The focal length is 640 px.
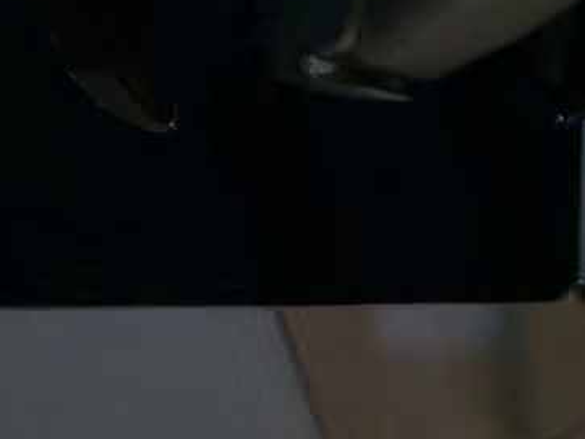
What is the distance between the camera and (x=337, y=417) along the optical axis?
0.750 metres

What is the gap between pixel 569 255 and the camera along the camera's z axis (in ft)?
2.681

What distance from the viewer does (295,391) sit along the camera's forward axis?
0.738 metres

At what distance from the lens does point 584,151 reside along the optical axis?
0.800 metres

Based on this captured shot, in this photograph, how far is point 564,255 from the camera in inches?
32.11

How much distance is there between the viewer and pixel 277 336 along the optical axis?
2.400 feet

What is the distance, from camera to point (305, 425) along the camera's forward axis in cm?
73.9

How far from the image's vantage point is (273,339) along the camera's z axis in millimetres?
731
